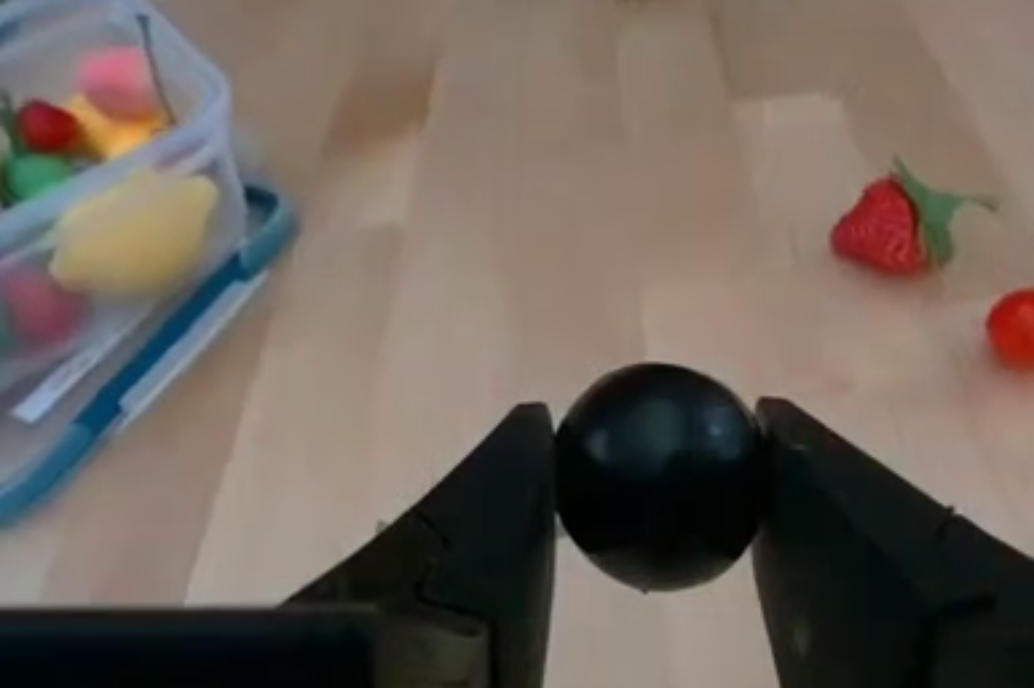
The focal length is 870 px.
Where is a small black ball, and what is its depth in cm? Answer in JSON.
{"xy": [660, 472], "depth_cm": 8.9}
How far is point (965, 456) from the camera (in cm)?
24.4
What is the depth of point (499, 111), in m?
0.400
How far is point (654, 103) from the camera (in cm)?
38.7
